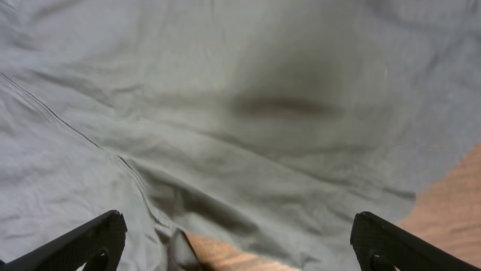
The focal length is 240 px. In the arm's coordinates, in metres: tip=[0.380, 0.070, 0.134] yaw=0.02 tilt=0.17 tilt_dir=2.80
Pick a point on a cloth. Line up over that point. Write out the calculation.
Cloth: at (239, 120)
Going straight down, the gripper lands at: (263, 117)
Error right in the image: about -0.023 m
Error up in the image: about -0.004 m
Image right, in the arm's axes = (cos(yaw), sin(yaw)) = (cos(0.02), sin(0.02)) = (1.000, 0.020)
Image up, in the arm's axes = (-sin(yaw), cos(yaw)) = (-0.020, 1.000)
Move = error right * image right + error up * image up = -0.023 * (1.000, 0.020) + (-0.004) * (-0.020, 1.000) = (-0.023, -0.004) m
Target = tip + move = (0.380, 0.070) + (-0.023, -0.004) = (0.357, 0.066) m
Length of the move = sqrt((-0.023)^2 + (-0.004)^2) = 0.023 m
Lined up to begin with (within 0.02 m)? 0.023 >= 0.02, so no
